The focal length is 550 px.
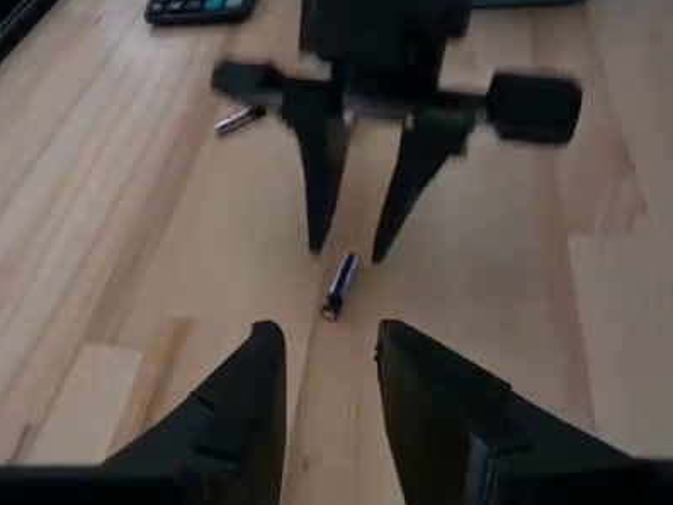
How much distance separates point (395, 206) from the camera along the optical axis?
291mm

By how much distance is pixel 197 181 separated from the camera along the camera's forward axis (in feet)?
1.306

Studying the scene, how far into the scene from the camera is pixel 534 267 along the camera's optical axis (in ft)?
1.067

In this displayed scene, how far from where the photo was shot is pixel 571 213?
1.145 ft

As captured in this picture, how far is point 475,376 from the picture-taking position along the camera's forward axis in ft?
0.267

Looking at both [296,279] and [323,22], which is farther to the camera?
[296,279]

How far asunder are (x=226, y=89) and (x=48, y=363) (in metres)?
0.190

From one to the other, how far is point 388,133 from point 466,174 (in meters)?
0.069

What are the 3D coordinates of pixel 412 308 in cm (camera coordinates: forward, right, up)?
(31.3, 4.1, -3.1)

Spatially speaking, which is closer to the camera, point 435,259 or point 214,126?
point 435,259

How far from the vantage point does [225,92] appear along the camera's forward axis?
0.965ft

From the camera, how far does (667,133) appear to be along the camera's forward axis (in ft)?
1.266

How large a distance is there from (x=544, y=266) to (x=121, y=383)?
0.811 feet

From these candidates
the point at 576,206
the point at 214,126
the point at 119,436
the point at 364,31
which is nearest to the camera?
the point at 364,31

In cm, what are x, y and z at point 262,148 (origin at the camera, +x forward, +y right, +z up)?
(41.4, -5.7, 7.9)

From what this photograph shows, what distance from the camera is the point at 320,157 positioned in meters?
0.294

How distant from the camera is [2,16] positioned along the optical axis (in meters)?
2.207

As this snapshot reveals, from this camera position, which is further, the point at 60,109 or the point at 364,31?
the point at 60,109

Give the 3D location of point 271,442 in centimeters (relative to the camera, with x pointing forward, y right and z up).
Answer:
(7.9, -1.0, -2.8)

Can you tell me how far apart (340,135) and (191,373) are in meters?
0.157

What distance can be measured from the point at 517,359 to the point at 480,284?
1.91 inches

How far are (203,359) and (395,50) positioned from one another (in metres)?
0.188

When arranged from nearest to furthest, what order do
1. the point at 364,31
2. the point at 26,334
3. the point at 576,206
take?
the point at 364,31
the point at 26,334
the point at 576,206
